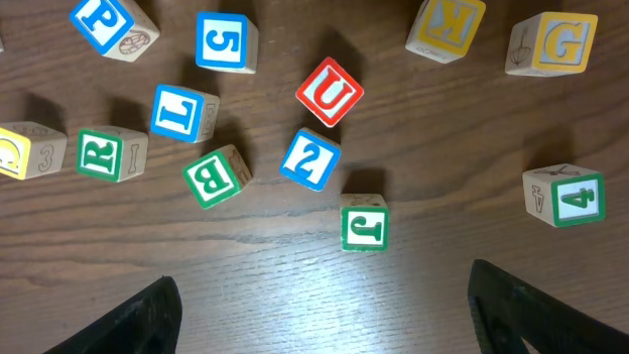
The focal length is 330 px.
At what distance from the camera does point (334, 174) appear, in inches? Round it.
The depth is 9 in.
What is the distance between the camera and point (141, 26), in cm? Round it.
20 cm or so.
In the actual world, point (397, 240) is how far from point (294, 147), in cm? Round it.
It's about 11 cm.
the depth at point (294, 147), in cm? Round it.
Roughly 20 cm from the viewpoint.
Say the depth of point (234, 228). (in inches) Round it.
Close to 10 in.
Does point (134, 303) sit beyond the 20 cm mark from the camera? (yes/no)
No
